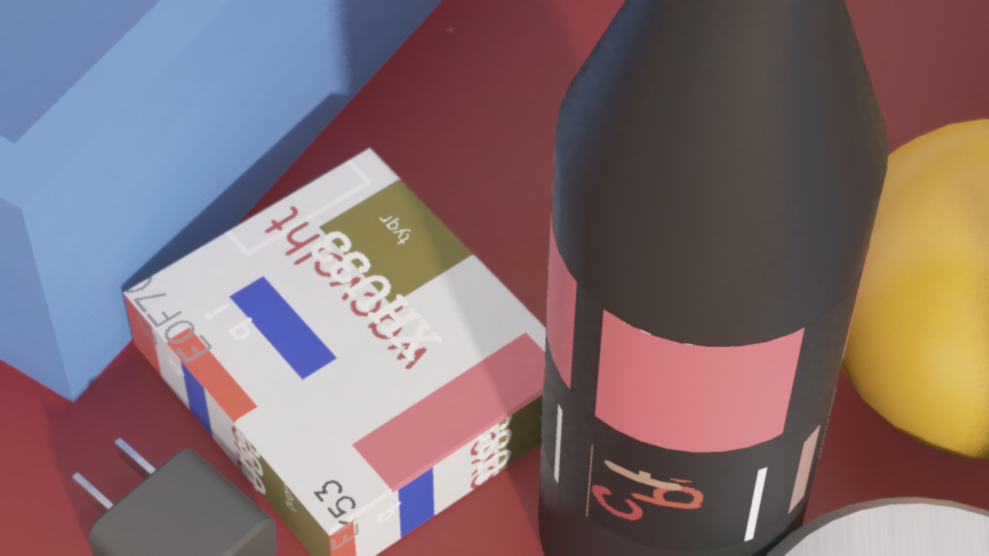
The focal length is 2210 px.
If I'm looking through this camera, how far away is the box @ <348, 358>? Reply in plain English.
That's 50.8 cm.
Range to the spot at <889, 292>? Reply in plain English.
Around 47.9 cm.
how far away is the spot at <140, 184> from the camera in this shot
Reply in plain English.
The camera is 50.7 cm from the spot at <140, 184>.
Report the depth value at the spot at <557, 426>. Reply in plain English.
45.3 cm, roughly.
